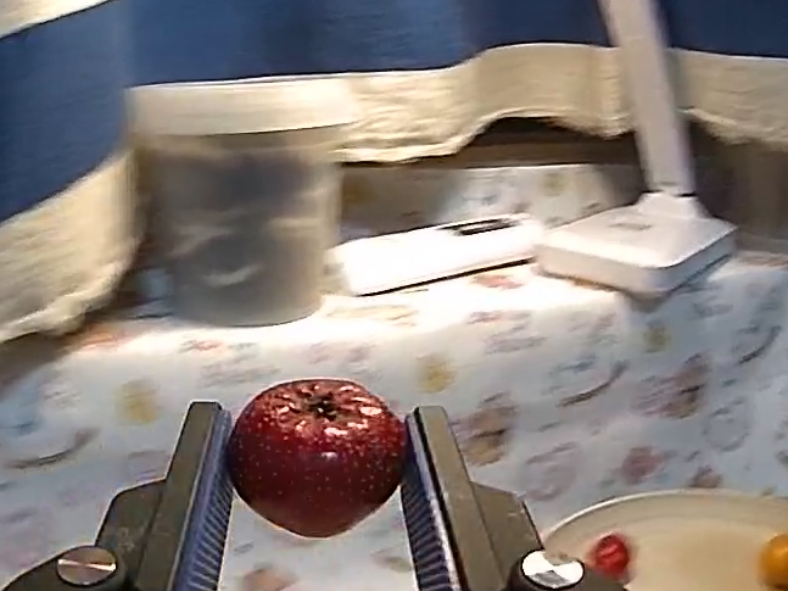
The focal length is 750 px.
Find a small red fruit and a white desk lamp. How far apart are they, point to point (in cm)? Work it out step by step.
Small red fruit: pixel (314, 455), depth ~ 10.6 cm
White desk lamp: pixel (647, 246), depth ~ 36.4 cm
Difference across the image ~ 17.9 cm
Depth difference = 36.4 - 10.6 = 25.8 cm
Straight-line distance = sqrt(difference across the image**2 + depth difference**2) = sqrt(17.9**2 + 25.8**2) = 31.4 cm
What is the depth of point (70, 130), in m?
0.269
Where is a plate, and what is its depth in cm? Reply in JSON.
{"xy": [693, 544], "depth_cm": 34.0}
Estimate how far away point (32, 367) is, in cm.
29.2
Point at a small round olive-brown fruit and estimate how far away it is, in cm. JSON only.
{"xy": [782, 559], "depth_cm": 28.9}
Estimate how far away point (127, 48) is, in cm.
31.0
